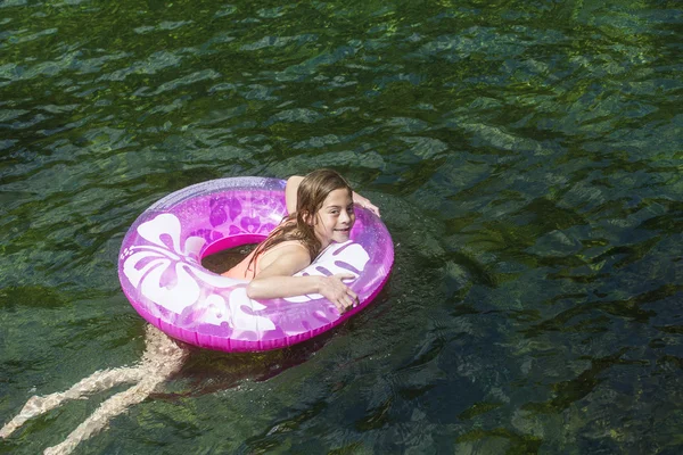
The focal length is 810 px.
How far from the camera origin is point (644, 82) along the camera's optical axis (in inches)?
292

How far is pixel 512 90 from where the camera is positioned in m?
7.59

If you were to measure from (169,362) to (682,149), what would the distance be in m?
4.33

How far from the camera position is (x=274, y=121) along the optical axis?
7.52 m

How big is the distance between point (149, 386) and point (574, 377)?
8.06 ft

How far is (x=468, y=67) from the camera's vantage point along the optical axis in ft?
26.3

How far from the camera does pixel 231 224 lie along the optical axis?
5.90 meters

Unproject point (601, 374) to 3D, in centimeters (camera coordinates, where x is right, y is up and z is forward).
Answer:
(145, -82, 454)

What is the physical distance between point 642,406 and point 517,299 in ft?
3.71

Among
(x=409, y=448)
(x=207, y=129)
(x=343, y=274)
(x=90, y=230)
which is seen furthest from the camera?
(x=207, y=129)

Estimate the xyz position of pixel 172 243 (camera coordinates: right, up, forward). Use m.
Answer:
(-1.12, -0.11, 5.38)

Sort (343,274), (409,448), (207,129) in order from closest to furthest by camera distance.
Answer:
1. (409,448)
2. (343,274)
3. (207,129)

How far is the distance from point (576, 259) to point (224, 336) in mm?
2422

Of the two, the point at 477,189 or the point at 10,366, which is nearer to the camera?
the point at 10,366

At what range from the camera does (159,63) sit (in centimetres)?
859

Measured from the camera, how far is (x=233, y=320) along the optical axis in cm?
473

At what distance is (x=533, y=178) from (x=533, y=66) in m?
1.91

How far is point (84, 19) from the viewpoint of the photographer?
9680mm

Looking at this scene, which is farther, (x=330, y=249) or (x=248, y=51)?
(x=248, y=51)

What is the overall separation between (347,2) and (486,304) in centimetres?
532

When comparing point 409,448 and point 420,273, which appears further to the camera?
point 420,273

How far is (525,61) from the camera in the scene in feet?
26.1

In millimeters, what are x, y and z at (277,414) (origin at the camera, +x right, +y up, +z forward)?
(-361, -1050, 4566)
